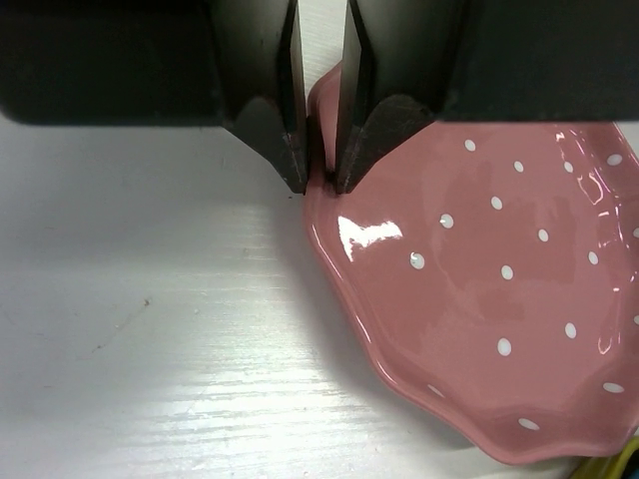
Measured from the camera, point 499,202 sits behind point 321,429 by 2 in.
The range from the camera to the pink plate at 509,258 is 7 in.
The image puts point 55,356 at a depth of 4 in.
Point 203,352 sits 5 in from the camera.
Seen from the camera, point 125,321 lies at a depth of 4 in.
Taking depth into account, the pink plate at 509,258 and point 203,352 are 5 in apart.
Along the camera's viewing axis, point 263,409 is 5 in out.
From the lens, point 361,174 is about 5 in away.
